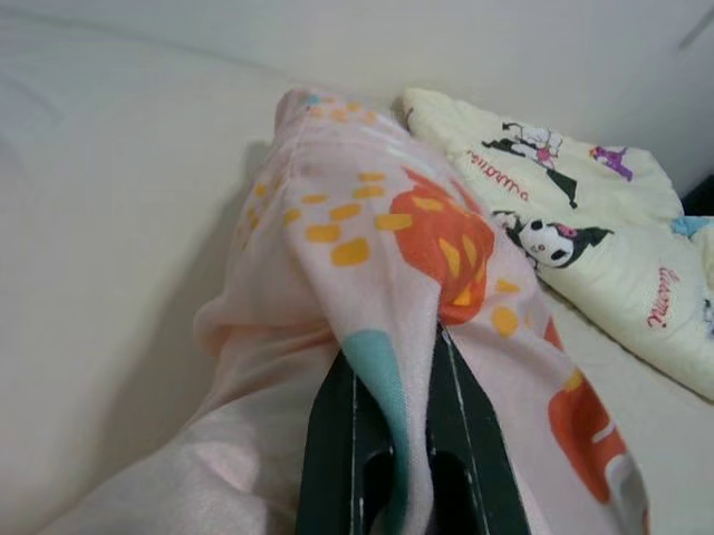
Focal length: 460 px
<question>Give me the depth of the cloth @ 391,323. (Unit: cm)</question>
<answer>8.0</answer>
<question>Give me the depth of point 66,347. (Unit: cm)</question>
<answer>35.0</answer>
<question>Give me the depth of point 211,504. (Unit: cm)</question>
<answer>8.1</answer>
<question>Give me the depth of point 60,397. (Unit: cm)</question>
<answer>34.7</answer>
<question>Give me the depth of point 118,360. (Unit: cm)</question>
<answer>35.3</answer>
